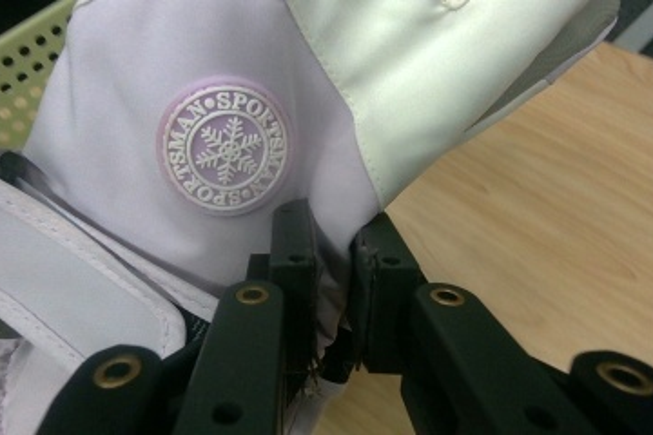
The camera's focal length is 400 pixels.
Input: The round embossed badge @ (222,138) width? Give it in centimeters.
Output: About 3.0 centimeters, judging by the image.
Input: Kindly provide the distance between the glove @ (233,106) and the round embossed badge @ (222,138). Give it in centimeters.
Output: It comes to 0.8 centimeters.
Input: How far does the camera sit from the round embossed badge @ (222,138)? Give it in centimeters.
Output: That's 9.0 centimeters.
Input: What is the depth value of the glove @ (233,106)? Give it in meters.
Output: 0.088 meters.
